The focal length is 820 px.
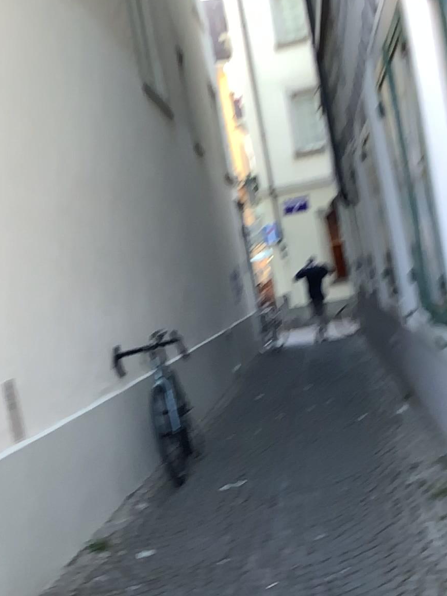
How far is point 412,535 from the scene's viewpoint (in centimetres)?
359

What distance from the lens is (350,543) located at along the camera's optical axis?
368cm

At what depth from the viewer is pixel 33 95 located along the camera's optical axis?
4.95 m

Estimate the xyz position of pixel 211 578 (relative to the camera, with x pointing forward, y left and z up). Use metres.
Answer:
(3.58, 0.05, -1.24)

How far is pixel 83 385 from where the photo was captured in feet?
16.4

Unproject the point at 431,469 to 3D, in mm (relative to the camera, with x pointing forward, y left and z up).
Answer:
(4615, -1193, -985)

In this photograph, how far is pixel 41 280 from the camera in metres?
4.58

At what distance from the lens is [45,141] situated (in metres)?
5.02

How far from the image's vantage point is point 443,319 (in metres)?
4.07

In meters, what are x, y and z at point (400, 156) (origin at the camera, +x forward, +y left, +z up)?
(4.55, -0.98, 0.77)

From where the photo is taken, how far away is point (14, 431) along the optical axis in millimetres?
3848

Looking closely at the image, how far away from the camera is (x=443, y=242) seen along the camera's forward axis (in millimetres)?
3588
